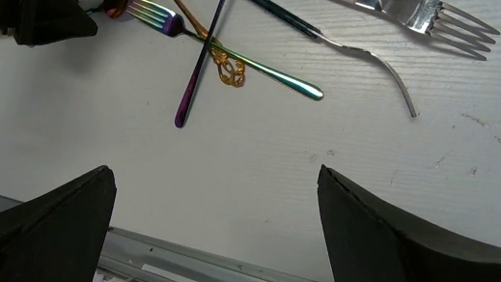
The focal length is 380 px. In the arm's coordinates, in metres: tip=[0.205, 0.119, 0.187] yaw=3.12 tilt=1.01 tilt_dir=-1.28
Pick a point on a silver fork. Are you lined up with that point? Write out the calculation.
Silver fork: pixel (430, 16)
Spot straight below the gripper: (322, 163)
Error right in the image ≈ 0.081 m
Error up in the image ≈ 0.105 m
Image right, in the arm's axes = (cos(yaw), sin(yaw)) = (cos(3.12), sin(3.12)) = (-1.000, 0.022)
Image up, in the arm's axes = (-sin(yaw), cos(yaw)) = (-0.022, -1.000)
Move = error right × image right + error up × image up = 0.081 × (-1.000, 0.022) + 0.105 × (-0.022, -1.000) = (-0.083, -0.103) m
New position = tip + move = (0.205, 0.119) + (-0.083, -0.103) = (0.122, 0.016) m
Length of the move = √((-0.083)² + (-0.103)²) = 0.132 m
Lined up (within 0.02 m)? 0.132 ≥ 0.02, so no
